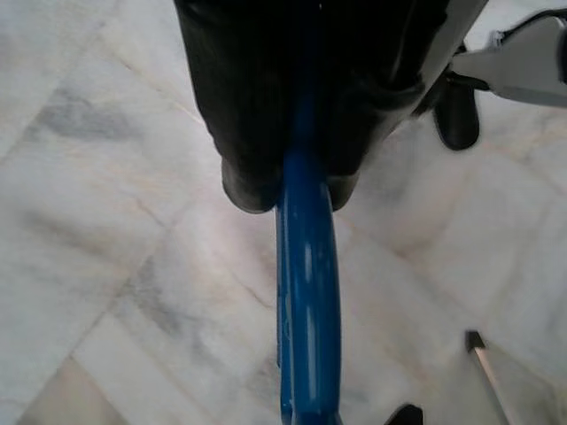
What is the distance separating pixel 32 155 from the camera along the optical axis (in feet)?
2.093

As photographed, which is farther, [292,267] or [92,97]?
[92,97]

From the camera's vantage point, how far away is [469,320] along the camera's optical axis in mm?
620

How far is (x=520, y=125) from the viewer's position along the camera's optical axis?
1.996ft

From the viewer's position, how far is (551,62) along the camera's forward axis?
0.313 meters

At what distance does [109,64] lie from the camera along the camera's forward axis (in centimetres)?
63.3

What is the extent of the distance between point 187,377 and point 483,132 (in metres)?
0.689

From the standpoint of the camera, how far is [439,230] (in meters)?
0.618

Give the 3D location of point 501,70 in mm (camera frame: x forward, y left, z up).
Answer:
(389, -242, 166)

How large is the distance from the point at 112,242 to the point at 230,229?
0.218m

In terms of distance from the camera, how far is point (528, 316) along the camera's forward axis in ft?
2.024

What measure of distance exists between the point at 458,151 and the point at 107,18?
0.672 metres

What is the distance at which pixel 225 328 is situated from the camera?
63.9 cm

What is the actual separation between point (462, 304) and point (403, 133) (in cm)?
31.9

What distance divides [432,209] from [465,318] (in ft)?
0.663

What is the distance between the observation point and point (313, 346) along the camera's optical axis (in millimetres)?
63

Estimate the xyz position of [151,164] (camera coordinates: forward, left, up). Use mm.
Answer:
(631, 239, 98)

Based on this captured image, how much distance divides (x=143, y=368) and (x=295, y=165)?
2.281ft

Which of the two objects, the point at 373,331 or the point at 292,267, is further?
the point at 373,331

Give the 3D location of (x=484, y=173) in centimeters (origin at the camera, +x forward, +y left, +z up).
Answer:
(61.3, -34.9, 8.0)
